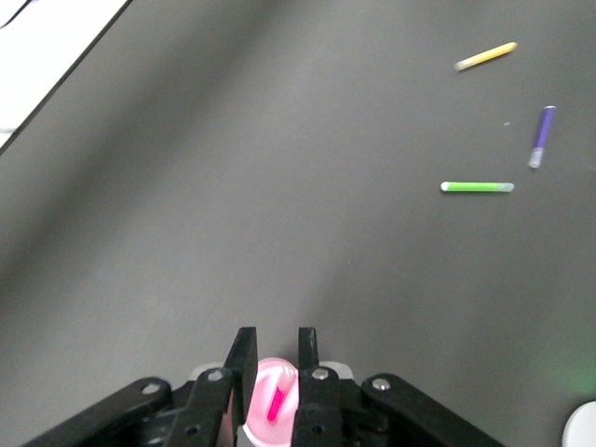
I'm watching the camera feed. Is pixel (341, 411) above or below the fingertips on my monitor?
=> below
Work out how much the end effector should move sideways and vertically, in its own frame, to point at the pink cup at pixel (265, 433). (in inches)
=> 1.3 left, 8.3 down
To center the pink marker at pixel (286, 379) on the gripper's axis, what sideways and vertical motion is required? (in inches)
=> 0.3 left, 6.1 down
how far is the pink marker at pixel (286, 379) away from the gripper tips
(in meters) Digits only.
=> 0.320
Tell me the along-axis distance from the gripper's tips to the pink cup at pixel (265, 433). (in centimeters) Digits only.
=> 25.2
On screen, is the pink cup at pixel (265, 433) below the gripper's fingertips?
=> yes
